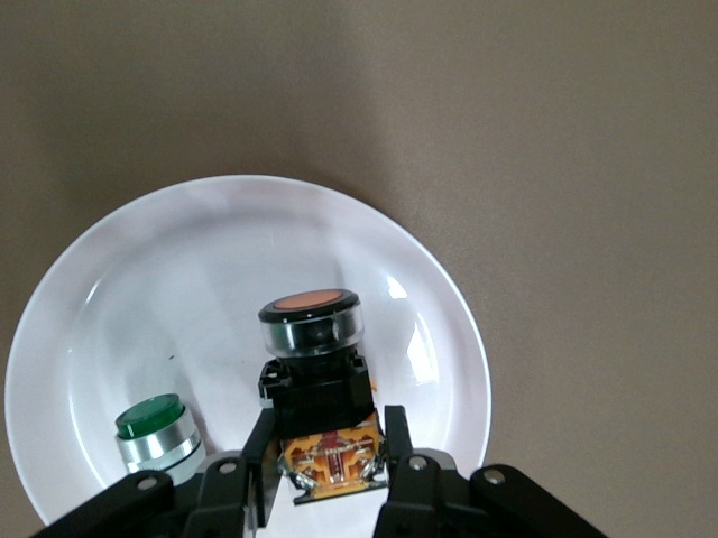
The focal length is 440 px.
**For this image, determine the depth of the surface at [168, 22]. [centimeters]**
~16.0 cm

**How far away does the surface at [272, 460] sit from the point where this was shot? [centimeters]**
~13.8 cm

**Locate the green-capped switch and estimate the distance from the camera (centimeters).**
[159, 433], 15.5 cm

